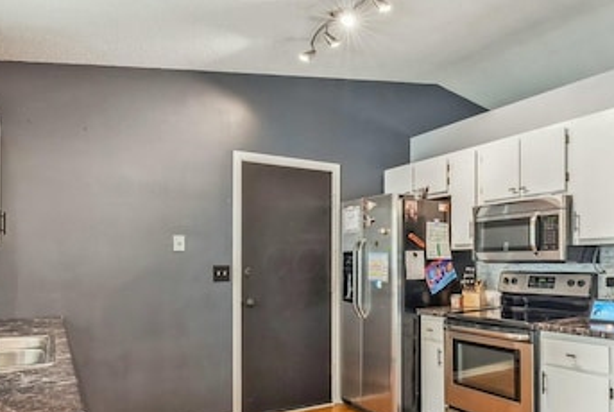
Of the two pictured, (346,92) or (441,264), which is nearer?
(441,264)

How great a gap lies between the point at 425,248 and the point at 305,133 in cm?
138

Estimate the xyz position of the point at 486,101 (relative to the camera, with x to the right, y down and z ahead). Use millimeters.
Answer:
(1730, -991, 4932)

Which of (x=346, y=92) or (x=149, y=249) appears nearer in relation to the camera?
(x=149, y=249)

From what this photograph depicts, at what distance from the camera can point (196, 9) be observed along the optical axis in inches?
121

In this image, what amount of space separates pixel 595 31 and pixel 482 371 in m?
2.41

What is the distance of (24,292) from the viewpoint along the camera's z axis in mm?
3439

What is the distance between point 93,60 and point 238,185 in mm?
1202

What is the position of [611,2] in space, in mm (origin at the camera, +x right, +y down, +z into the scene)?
(1866, -1235, 3108)

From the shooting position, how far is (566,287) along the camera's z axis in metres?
3.12

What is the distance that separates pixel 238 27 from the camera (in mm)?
3343

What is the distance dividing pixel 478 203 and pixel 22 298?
9.90 ft

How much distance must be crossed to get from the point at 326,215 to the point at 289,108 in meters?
0.91

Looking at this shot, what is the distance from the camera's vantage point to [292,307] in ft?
13.6

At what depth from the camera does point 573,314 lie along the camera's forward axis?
10.0ft

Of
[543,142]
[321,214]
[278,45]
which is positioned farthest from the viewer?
[321,214]

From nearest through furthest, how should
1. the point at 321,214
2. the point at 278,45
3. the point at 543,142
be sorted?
1. the point at 543,142
2. the point at 278,45
3. the point at 321,214

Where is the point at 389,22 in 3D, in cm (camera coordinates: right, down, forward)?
(55, -116, 343)

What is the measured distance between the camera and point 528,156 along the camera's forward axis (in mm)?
3203

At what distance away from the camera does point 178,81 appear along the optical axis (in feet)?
13.1

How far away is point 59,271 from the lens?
139 inches

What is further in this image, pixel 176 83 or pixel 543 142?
pixel 176 83

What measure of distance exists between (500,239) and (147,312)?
2445 mm
